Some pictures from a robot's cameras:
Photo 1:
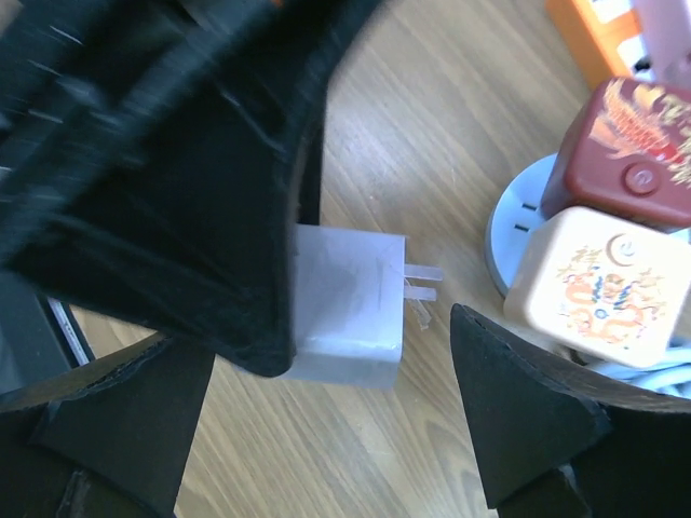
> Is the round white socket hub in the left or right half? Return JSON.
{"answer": "right"}
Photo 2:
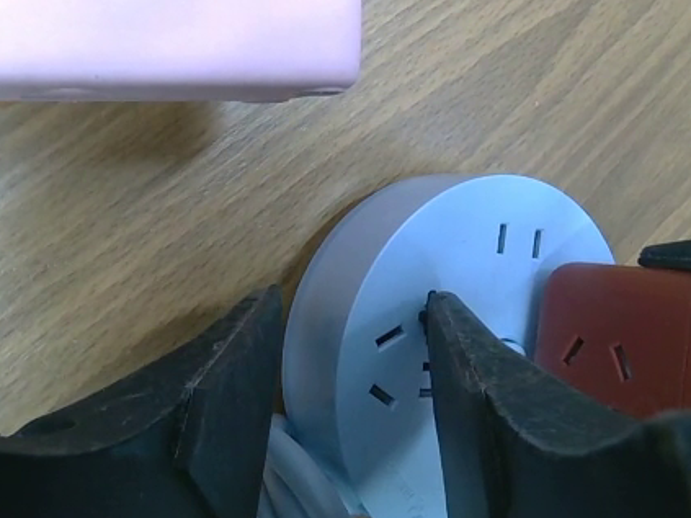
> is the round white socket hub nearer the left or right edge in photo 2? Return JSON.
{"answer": "right"}
